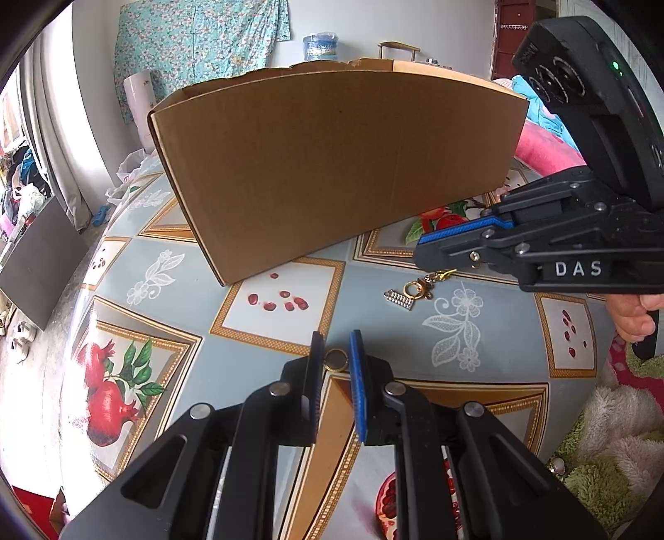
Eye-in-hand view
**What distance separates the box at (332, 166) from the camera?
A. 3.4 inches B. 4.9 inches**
B

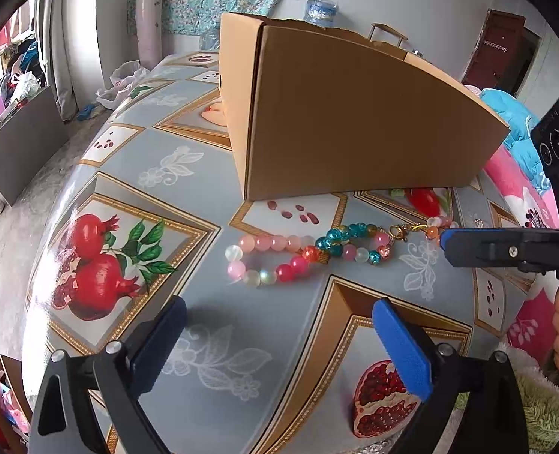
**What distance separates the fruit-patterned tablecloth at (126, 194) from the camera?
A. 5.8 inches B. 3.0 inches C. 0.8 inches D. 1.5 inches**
A

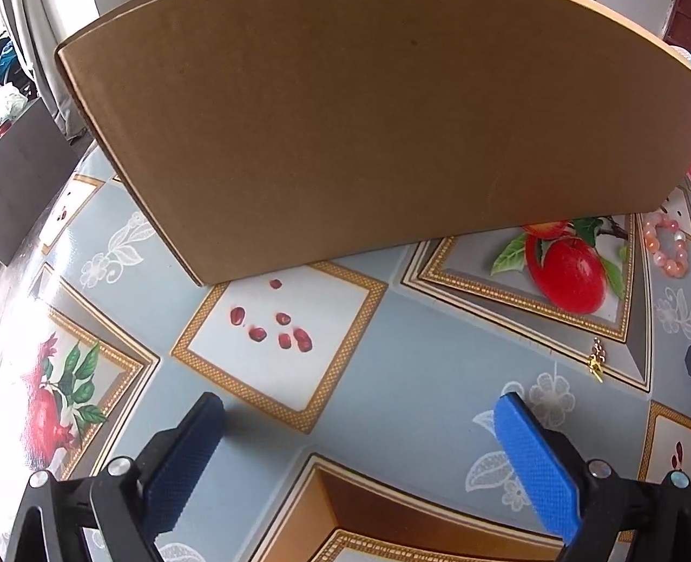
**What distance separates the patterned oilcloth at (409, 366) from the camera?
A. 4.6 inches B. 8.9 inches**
A

